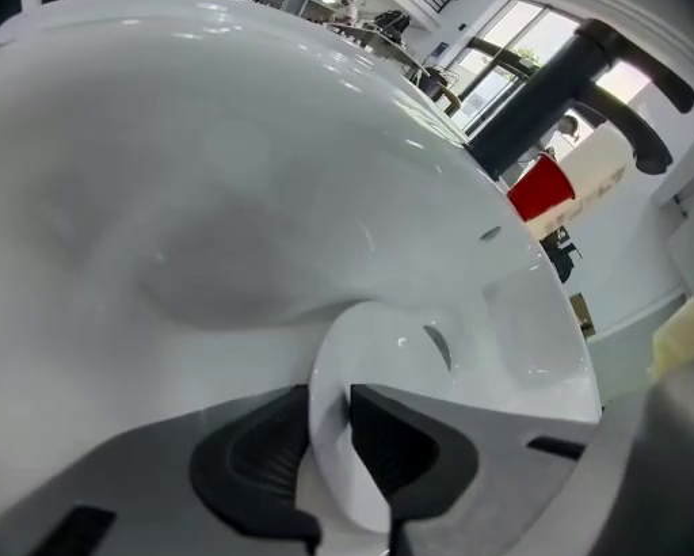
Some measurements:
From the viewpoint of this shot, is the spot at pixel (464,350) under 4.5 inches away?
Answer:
no
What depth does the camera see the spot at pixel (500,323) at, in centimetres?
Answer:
27.1 centimetres
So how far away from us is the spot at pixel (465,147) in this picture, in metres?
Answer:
0.145 metres
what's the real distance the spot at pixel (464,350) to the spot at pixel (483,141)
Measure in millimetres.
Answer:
211 millimetres
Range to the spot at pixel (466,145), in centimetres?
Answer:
14.5 centimetres
